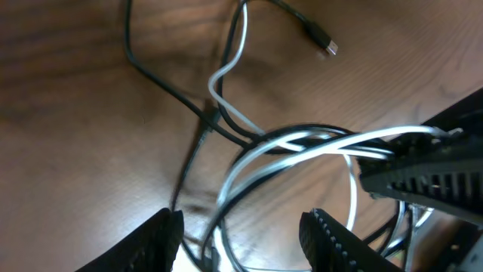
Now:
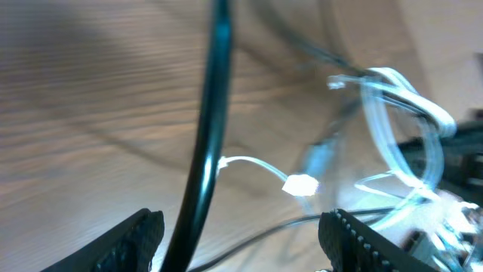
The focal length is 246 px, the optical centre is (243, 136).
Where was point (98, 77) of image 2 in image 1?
out of view
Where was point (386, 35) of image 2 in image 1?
out of view
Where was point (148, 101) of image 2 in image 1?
[19, 33]
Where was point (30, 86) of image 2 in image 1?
out of view
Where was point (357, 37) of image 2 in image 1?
out of view
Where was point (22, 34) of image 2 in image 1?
out of view
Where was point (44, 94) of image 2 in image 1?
out of view
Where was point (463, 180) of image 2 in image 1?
moved
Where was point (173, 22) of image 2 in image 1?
out of view
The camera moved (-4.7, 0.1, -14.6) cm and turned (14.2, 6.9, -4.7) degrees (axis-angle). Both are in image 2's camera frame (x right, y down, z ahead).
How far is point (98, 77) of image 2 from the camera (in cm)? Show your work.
Same point in image 1: out of view, so can't triangulate
Depth ≈ 27.9 cm
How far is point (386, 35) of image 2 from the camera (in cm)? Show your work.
Same point in image 1: out of view, so can't triangulate
Depth ≈ 66.5 cm
